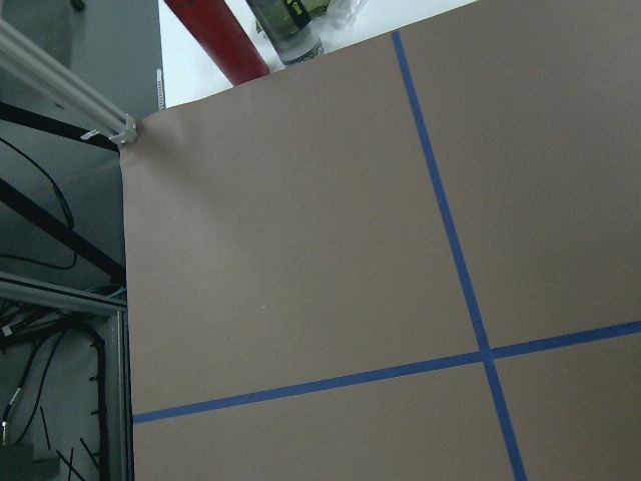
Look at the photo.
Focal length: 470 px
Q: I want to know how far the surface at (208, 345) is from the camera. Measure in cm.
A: about 53 centimetres
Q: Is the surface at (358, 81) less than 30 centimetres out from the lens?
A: nope
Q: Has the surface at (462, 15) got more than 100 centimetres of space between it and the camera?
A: nope
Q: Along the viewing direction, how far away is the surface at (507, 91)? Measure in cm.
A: about 51 centimetres
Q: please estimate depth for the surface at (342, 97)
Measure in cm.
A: about 57 centimetres
